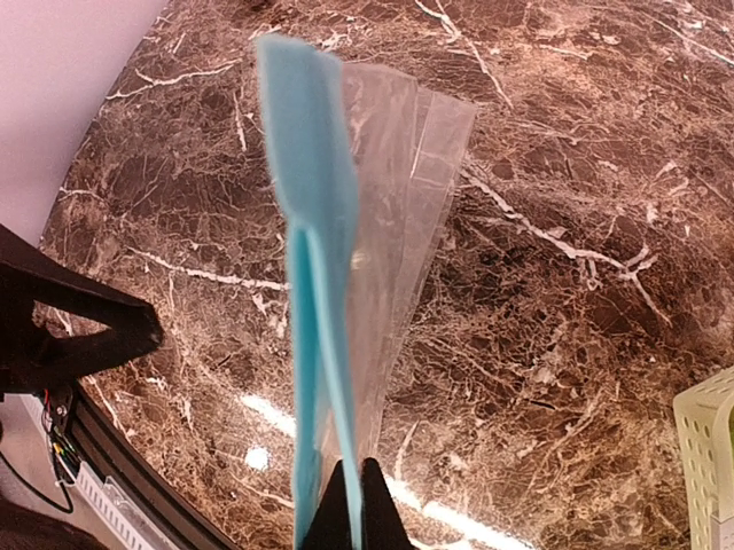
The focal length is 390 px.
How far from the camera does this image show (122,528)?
1.047 feet

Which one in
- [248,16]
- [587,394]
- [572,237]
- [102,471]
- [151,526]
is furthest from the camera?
[248,16]

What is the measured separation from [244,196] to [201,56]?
0.789 feet

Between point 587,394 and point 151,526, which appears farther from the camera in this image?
point 151,526

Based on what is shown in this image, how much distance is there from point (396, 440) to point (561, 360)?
0.123m

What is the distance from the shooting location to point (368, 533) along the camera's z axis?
0.204ft

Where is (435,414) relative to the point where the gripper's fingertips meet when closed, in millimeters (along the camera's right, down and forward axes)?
(52, 40, 154)

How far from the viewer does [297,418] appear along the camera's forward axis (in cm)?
28.0

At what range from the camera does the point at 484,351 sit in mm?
245

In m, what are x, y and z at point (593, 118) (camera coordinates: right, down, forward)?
(0.180, -0.120, 0.245)

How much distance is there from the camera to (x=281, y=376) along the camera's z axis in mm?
291

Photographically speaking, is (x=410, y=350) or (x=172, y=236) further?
(x=172, y=236)

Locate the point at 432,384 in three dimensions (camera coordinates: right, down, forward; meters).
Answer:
(0.051, 0.072, 0.252)

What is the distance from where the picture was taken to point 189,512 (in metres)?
0.295

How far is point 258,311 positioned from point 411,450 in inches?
6.27

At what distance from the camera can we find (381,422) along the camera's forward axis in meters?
0.258

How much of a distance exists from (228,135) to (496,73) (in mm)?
257

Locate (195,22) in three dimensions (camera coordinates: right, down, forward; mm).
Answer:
(-230, -362, 448)

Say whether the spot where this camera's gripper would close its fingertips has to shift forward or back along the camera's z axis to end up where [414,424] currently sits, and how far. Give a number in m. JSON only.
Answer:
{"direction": "forward", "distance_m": 0.157}

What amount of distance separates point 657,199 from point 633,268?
5.6cm

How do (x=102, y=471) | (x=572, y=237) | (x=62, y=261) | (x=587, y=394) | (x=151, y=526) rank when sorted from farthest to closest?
(x=62, y=261) → (x=102, y=471) → (x=151, y=526) → (x=572, y=237) → (x=587, y=394)

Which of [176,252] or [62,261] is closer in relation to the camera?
[176,252]

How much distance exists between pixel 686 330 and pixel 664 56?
23.2 cm

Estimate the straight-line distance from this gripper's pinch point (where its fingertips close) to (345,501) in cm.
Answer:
2.2

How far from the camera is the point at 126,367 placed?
13.92 inches

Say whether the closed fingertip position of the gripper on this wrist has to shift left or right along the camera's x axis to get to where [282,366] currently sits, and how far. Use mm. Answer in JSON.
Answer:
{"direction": "left", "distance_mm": 57}

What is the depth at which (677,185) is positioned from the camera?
0.215m
